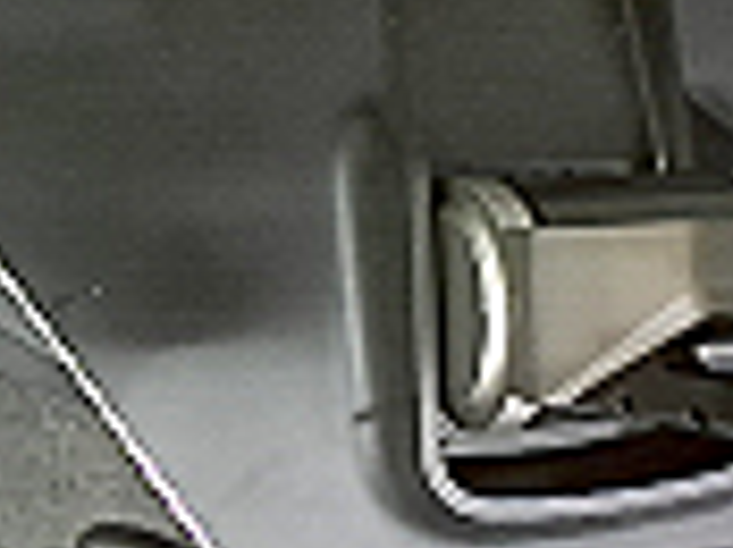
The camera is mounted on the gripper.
The depth of point (383, 248) is 0.409 metres.
The camera is separated from point (610, 206) by 0.384 metres.
The nearer to the camera, of point (568, 80) and point (206, 324), is point (206, 324).
Measured from the camera, the farther of point (467, 383) and point (408, 88) is point (408, 88).
In camera coordinates, point (290, 257) has a depth of 0.410 metres.
Straight-line distance, point (467, 383) to point (408, 88): 0.195 metres.
